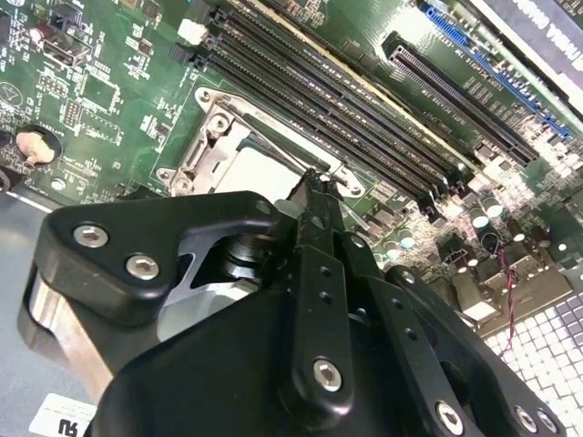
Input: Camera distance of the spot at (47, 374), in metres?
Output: 0.171m.
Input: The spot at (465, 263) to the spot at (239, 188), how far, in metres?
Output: 0.142m.
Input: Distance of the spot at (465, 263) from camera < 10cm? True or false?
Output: False.
